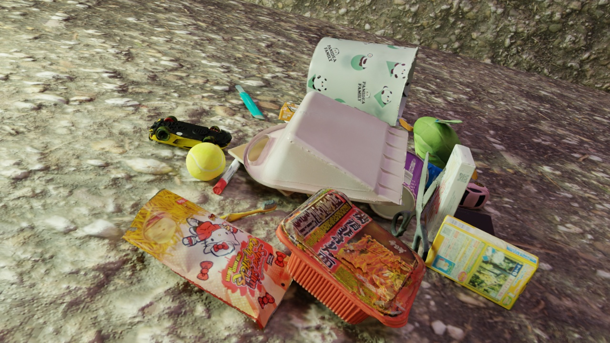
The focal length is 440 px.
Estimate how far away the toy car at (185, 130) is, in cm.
83.7
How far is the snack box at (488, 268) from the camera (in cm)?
65.5
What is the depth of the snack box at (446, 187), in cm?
75.0
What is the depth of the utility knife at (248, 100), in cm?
111.2
